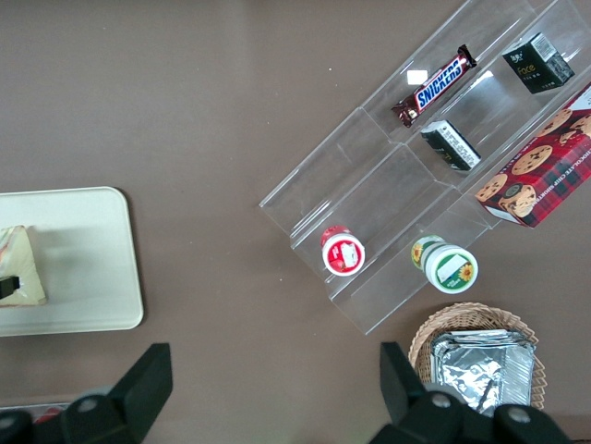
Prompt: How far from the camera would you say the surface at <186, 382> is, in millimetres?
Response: 675 millimetres.

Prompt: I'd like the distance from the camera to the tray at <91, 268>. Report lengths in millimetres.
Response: 642 millimetres.

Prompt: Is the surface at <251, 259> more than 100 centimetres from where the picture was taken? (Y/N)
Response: N.

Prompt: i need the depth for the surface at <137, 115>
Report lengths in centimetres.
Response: 59.5 centimetres.

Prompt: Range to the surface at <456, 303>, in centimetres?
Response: 63.4 centimetres.

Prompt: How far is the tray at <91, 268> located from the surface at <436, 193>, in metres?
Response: 0.604 metres.

